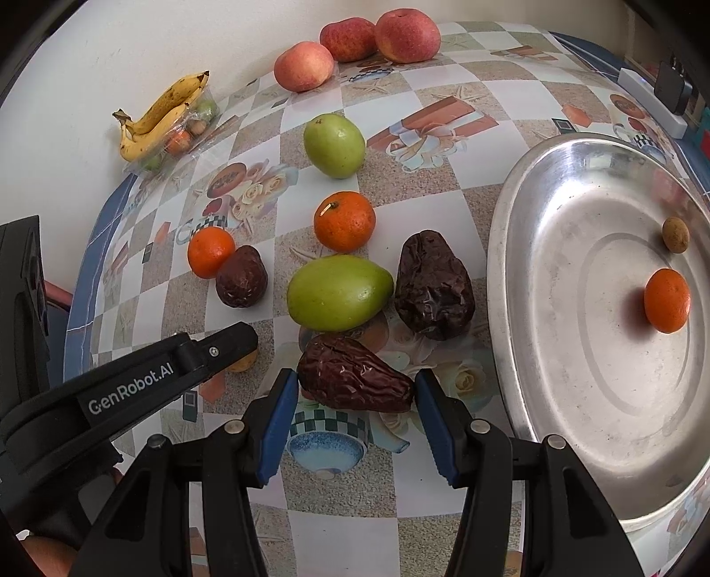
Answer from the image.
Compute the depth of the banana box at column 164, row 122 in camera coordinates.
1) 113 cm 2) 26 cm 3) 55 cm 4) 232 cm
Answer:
2
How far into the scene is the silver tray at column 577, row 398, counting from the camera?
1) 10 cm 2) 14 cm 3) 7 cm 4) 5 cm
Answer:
1
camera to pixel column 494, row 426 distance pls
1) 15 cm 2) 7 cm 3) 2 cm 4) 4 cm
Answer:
2
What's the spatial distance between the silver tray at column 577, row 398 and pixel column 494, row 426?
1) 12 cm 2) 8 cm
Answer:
2
